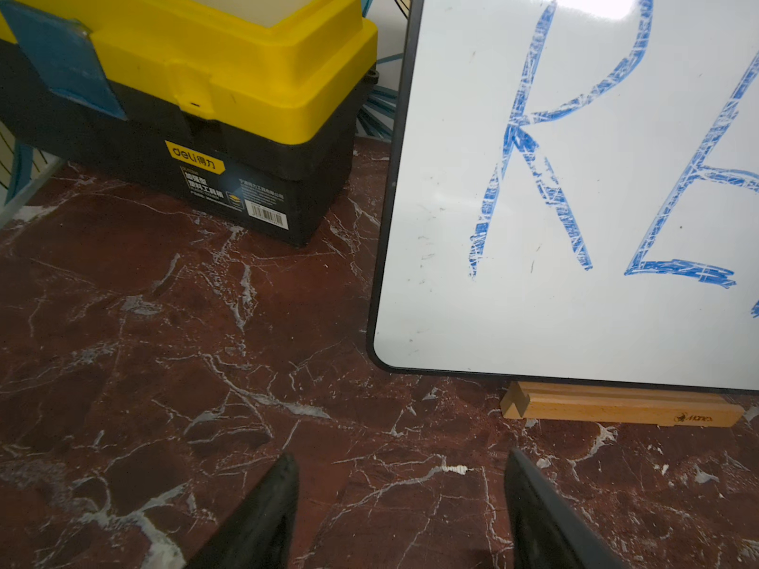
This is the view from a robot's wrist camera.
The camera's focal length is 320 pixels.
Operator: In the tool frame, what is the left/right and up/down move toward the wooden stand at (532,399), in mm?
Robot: right: 95 mm and down: 87 mm
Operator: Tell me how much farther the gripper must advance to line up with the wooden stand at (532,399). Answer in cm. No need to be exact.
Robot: around 11 cm
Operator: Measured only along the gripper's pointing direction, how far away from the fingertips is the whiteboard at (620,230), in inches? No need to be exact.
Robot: around 5 in
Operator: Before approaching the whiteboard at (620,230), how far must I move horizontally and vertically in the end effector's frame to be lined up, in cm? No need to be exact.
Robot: right: 14 cm and up: 3 cm
